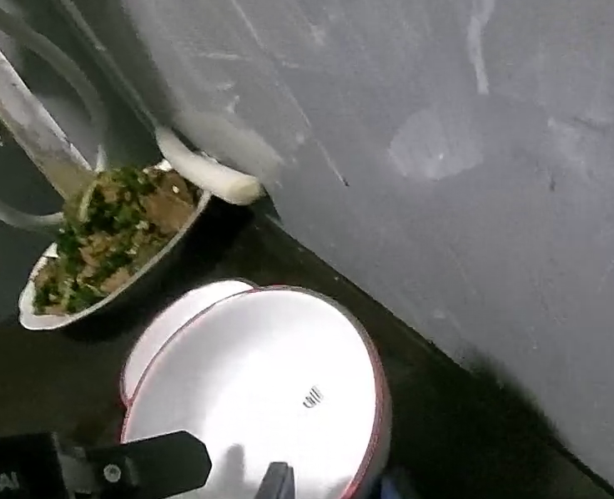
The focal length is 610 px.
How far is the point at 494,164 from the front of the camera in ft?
0.433

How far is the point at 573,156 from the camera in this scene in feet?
0.344

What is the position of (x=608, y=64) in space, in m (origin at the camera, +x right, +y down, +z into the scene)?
(0.044, -0.029, 0.082)

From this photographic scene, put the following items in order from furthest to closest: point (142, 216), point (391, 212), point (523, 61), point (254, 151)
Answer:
point (142, 216) > point (254, 151) > point (391, 212) > point (523, 61)

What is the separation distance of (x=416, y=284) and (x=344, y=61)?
0.350 ft

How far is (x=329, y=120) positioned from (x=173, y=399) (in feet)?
0.337

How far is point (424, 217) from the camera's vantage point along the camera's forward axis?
189mm

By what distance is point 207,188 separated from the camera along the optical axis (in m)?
0.412

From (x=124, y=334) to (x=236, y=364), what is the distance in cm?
25.0

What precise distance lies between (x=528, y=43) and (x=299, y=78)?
0.377ft

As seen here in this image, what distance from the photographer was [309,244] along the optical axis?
372mm

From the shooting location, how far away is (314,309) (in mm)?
173

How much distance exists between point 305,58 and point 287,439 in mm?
114

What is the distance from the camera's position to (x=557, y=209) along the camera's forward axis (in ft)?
0.395

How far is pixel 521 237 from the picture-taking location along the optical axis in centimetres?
14.2

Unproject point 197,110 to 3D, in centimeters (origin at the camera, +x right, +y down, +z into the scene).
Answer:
(-7.1, -9.1, 39.2)

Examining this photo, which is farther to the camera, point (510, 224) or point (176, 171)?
point (176, 171)

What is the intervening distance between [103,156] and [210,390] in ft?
1.931

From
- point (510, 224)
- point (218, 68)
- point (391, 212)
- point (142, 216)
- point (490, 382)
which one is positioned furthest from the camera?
point (142, 216)

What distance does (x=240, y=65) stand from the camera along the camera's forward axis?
0.246 meters

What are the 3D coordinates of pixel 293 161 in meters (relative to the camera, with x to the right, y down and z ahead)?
(-0.006, -0.040, 0.280)

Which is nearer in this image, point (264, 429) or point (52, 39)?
point (264, 429)

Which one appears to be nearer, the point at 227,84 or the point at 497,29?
the point at 497,29
